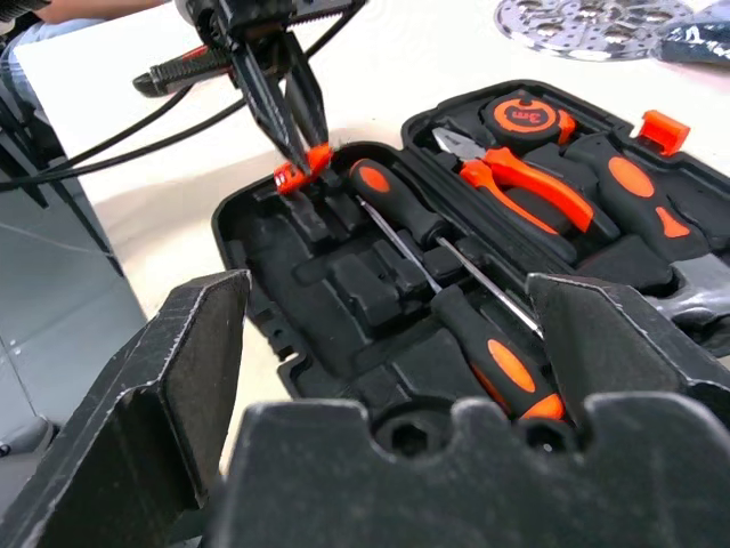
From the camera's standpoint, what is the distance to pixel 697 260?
244 millimetres

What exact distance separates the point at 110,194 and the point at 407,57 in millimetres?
310

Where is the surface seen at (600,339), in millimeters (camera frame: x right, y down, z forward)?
(39, 11, 74)

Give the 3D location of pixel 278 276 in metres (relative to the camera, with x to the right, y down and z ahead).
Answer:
(-0.051, 0.004, 0.281)

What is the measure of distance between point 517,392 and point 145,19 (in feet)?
2.139

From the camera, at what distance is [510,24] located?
494 millimetres

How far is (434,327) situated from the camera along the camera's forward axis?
0.243 m

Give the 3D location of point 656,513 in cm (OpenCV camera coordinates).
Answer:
(2.6, 2.2, 4.0)

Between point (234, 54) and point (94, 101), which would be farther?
point (94, 101)

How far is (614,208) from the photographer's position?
0.890ft

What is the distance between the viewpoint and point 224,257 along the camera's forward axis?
26.4cm

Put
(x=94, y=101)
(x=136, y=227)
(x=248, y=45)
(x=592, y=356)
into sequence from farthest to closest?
(x=94, y=101), (x=136, y=227), (x=248, y=45), (x=592, y=356)

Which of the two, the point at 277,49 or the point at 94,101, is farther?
the point at 94,101

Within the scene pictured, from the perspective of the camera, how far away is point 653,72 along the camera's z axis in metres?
0.410

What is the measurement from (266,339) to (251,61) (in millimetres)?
151

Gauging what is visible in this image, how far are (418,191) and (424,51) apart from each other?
246mm

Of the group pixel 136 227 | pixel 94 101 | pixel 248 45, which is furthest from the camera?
pixel 94 101

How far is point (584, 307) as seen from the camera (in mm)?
79

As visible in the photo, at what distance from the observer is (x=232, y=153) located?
0.372m

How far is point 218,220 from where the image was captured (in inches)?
11.15

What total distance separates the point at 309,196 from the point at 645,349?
0.860 ft

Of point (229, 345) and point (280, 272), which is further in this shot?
point (280, 272)

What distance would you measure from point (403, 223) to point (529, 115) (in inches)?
5.46
